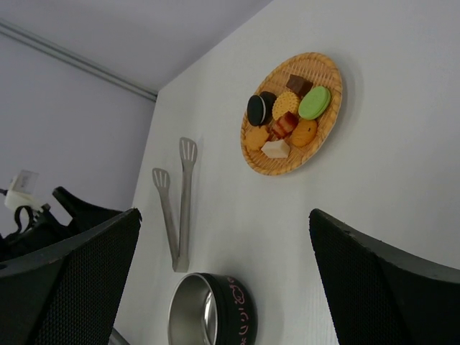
Should the gripper head left in the camera's view if it wants to get sideways closer to the green round?
A: yes
B: no
Answer: B
Moving the green round away from the photo's centre by pulling: which side is the puller on, right or left?
A: left
B: right
Answer: B
